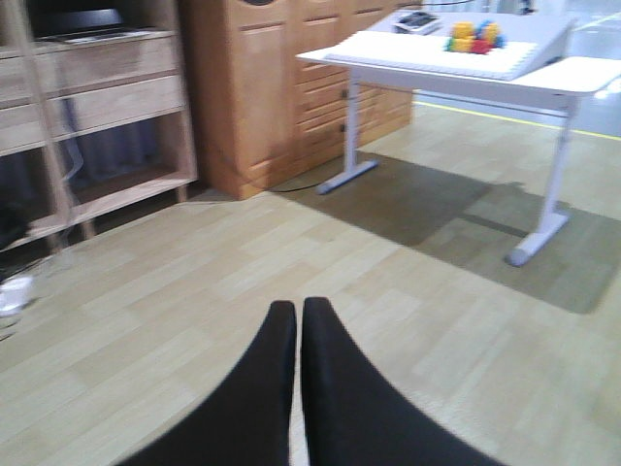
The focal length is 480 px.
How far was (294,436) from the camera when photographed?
1148mm

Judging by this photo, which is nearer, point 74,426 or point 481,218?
point 74,426

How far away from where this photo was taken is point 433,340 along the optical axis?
4.638 ft

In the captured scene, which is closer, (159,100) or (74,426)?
(74,426)

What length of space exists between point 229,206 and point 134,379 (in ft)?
3.409

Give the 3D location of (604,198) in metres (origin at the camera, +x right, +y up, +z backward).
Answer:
(1.377, 0.067, -2.185)

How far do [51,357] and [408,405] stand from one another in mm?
1570

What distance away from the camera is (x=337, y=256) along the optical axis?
5.974 feet

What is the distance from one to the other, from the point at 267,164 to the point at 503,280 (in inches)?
46.61

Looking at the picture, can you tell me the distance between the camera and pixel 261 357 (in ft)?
0.289

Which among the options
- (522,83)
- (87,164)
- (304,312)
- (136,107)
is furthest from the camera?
(87,164)

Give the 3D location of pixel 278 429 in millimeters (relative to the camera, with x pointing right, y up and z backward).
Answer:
(-3, -30, -67)

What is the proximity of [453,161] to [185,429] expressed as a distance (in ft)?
9.005

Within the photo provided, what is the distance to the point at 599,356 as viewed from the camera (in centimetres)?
133.8

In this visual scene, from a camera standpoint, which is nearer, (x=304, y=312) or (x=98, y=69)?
(x=304, y=312)

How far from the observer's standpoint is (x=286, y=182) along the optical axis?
2464 mm

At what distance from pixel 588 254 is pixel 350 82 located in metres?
1.216

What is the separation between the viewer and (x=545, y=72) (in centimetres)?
159.0

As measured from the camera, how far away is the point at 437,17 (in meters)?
1.980

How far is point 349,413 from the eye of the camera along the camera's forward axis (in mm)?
71

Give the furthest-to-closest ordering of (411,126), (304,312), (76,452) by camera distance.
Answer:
1. (411,126)
2. (76,452)
3. (304,312)

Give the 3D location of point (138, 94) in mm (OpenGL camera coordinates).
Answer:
(-641, 472, -1918)

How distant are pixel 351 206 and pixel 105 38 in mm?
1205
